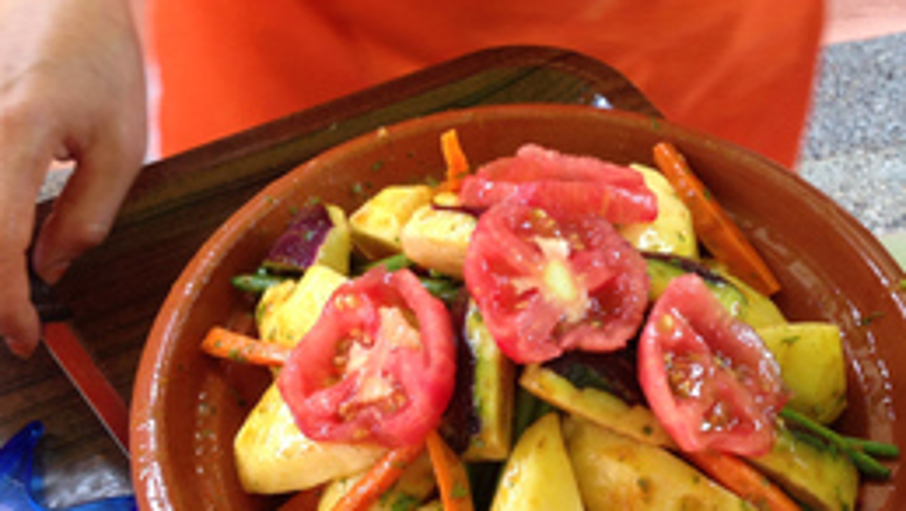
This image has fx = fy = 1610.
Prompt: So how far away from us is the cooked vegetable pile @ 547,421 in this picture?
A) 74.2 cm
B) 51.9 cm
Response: B

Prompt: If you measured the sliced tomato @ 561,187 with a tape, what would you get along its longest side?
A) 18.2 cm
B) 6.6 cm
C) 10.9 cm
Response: B

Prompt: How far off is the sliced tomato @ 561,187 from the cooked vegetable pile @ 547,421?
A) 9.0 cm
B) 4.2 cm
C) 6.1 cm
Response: A

